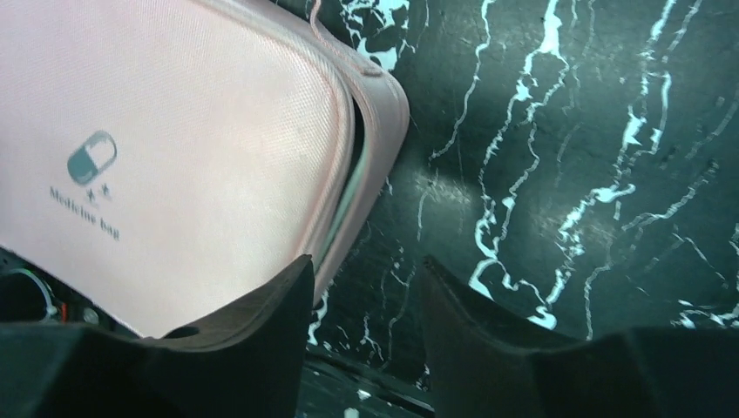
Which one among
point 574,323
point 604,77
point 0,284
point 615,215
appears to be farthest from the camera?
point 0,284

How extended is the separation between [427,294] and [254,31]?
0.421ft

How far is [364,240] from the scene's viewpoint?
289 mm

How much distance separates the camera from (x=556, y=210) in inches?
9.51

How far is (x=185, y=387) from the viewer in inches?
2.04

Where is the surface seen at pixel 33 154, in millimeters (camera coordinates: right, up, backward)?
(-193, 34, -215)

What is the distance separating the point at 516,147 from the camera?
237 millimetres

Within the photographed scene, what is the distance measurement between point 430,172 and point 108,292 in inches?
8.67

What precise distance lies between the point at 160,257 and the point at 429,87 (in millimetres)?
190

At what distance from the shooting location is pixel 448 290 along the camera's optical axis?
102 mm

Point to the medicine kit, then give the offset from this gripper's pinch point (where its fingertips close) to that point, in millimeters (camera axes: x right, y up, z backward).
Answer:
(174, 148), offset (-89, 50, -37)

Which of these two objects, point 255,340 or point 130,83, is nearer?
point 255,340

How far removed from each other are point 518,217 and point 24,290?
1.606ft

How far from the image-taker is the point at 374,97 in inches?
7.17

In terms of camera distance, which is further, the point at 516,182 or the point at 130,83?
the point at 516,182

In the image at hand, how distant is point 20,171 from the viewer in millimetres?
222

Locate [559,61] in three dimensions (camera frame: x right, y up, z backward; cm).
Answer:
(10.9, 8.7, -21.6)

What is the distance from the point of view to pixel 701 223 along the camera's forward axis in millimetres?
220
